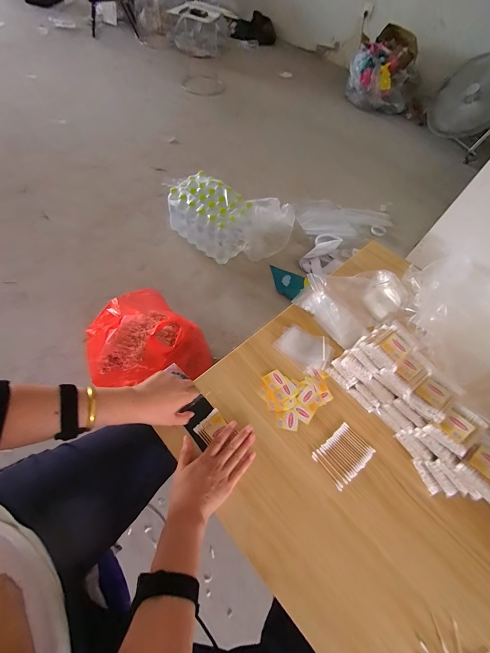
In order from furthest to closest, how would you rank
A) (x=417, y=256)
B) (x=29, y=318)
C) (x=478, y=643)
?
(x=29, y=318) → (x=417, y=256) → (x=478, y=643)

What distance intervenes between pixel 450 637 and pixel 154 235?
1.59m

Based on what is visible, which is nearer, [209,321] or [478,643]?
[478,643]

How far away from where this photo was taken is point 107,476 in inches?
18.99

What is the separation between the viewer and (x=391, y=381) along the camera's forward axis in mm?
485

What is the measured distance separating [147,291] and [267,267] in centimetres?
66.9

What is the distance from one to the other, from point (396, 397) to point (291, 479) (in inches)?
9.60

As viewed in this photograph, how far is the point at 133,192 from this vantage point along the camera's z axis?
1700mm

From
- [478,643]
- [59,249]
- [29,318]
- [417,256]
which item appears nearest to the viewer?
[478,643]

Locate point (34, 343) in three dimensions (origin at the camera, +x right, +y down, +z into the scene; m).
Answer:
(-0.872, 0.071, 1.148)

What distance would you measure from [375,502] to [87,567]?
0.48m

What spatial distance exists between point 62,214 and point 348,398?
1.76 m

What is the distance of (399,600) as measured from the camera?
16.84 inches

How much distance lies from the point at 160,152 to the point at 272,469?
6.828 ft

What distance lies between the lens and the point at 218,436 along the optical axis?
512mm

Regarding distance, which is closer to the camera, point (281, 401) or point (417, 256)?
point (281, 401)

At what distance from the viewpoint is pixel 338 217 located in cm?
164.7

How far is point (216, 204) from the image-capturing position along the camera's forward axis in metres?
1.34

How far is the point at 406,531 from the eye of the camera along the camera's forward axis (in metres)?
0.46

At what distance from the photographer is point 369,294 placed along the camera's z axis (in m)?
0.68

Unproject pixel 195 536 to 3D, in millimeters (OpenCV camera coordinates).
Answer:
(-69, 291, 384)

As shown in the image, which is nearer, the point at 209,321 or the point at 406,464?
the point at 406,464

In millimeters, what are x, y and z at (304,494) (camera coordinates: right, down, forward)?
(105, 298, 490)
